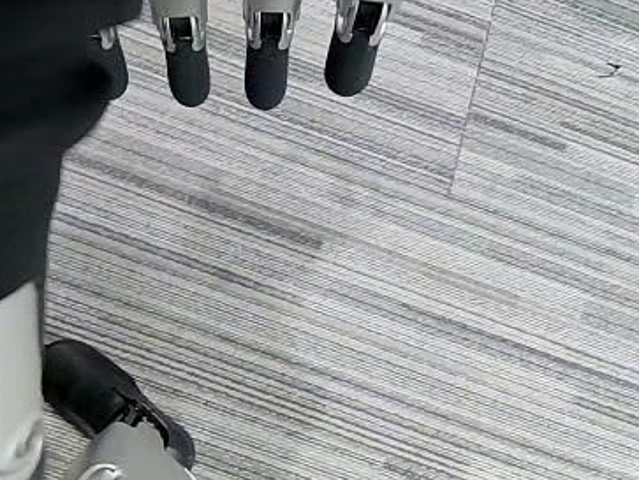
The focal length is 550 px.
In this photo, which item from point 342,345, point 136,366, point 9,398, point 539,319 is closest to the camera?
point 9,398

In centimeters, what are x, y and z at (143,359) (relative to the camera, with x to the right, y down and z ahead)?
(-17.2, 11.8, 52.5)

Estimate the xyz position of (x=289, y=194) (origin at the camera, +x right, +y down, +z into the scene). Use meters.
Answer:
(-0.033, -0.050, 0.606)

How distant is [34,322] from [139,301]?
494 mm

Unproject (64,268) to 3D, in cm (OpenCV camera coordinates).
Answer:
(-25.4, 2.9, 52.2)

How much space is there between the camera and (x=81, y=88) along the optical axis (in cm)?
5.4

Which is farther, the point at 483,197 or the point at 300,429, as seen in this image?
the point at 483,197

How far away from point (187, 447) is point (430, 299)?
0.295 m

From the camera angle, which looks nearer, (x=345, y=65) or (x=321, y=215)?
(x=345, y=65)

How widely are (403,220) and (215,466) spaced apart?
1.063 feet

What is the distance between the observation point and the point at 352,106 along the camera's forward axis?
0.650 m

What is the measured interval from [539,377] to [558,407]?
0.114 feet

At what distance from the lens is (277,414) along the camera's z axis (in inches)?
21.69

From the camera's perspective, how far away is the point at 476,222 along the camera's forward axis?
65.7 centimetres

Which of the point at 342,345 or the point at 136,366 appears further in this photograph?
the point at 342,345

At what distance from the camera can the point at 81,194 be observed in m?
0.543

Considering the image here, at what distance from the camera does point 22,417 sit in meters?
0.071

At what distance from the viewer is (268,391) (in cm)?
55.3

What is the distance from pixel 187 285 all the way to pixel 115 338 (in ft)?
0.289

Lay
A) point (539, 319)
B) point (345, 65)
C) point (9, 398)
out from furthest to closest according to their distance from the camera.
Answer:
point (539, 319)
point (345, 65)
point (9, 398)

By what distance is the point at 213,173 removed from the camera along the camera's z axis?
587 millimetres

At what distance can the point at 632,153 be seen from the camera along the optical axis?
2.404 feet

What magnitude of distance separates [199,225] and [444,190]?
0.919 feet
